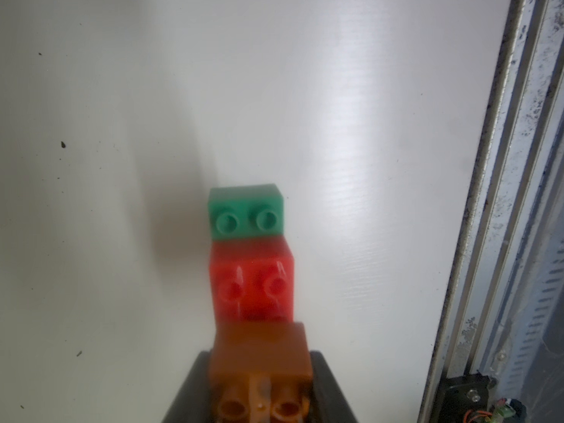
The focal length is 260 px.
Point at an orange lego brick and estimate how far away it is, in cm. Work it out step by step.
Position in the image: (260, 370)
Edge pixels: (210, 385), (311, 385)
Size in the image = 311 − 210 = 101 px
True size ≈ 3.0 cm
Distance from the camera = focal length × true size ÷ size in the image = 260 × 3.0 ÷ 101 = 7.7 cm
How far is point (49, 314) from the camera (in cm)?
21.4
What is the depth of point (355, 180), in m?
0.20
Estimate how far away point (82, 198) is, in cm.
18.3
